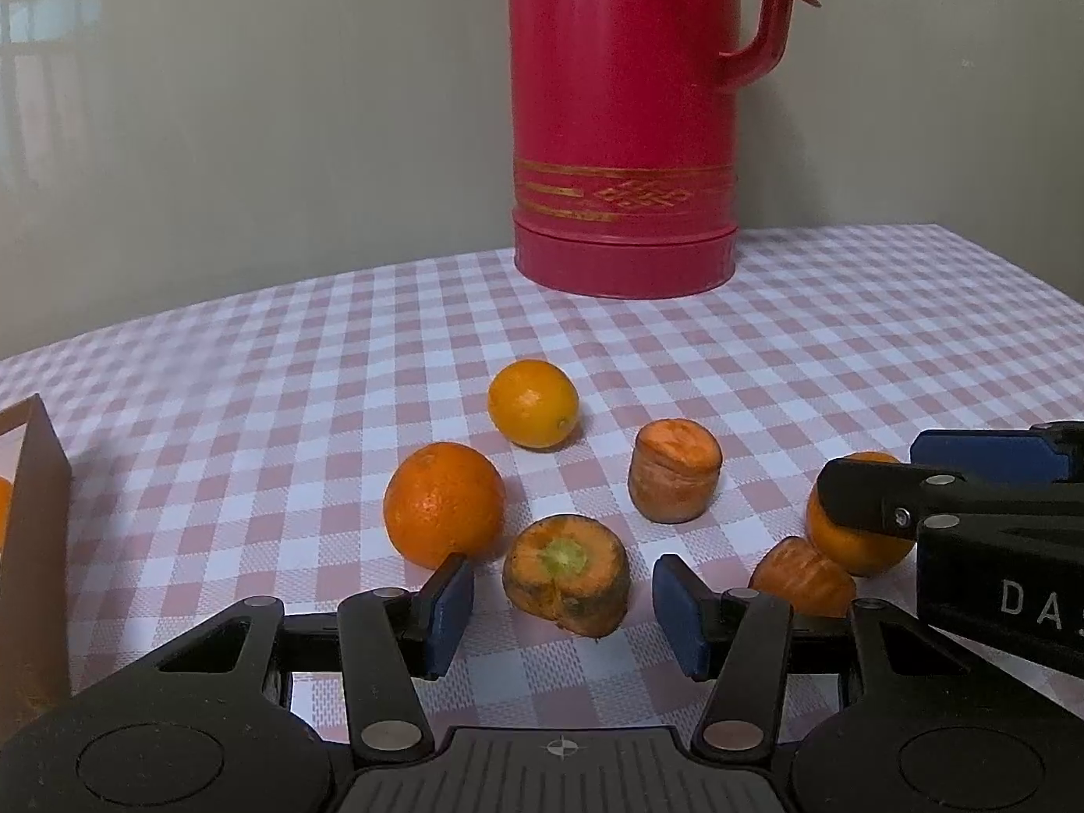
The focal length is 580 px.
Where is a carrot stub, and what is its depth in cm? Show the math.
Position in the image: (567, 575)
Endpoints: (512, 544), (629, 597)
Span in the image = √((629 - 512)² + (597 - 544)²) = 128 px
True span ≈ 3.5 cm
Depth = focal length × true span / span in the image = 580 × 3.5 / 128 = 15.9 cm
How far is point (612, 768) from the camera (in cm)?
5.6
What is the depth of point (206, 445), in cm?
23.3
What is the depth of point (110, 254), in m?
0.37
